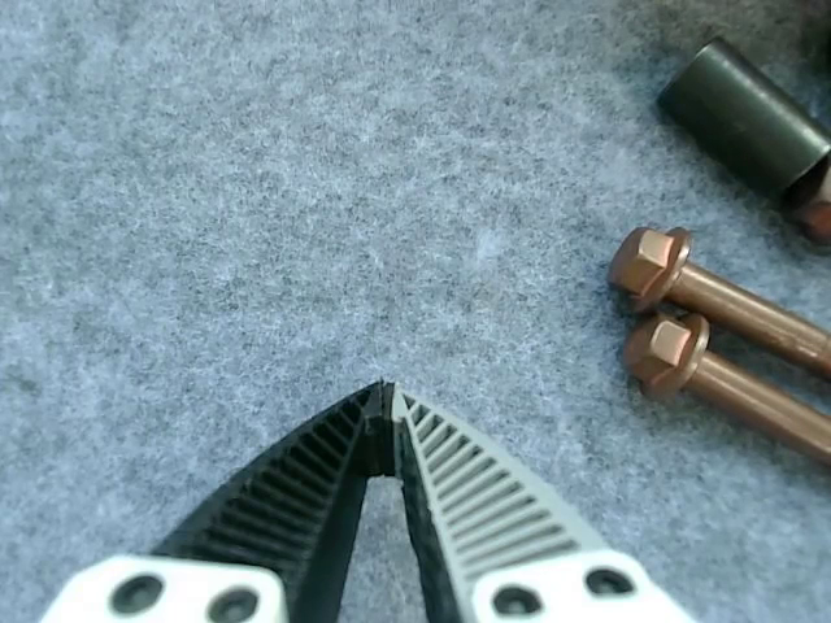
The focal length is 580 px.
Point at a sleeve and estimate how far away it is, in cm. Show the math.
Pixel: (747, 117)
Endpoints: (685, 68), (805, 173)
Apparent size = sqrt((805 - 685)^2 + (173 - 68)^2) = 159 px
Real size: about 3.3 cm
Depth = focal length * real size / apparent size = 580 * 3.3 / 159 = 12.0 cm
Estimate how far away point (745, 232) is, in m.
0.14
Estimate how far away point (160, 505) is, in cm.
13.6
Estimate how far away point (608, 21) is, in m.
0.14
